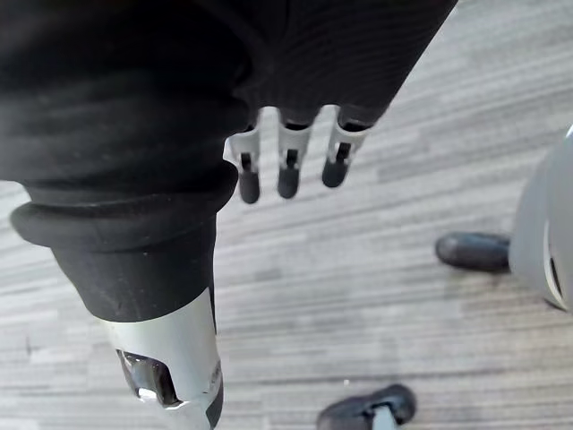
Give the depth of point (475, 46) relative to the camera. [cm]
59.5 centimetres.

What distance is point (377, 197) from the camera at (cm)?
59.3 centimetres.

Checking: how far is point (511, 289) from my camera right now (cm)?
48.1 centimetres.

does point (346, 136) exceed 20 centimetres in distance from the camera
No.

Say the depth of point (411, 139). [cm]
59.7 centimetres.

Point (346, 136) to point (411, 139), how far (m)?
0.542 metres.

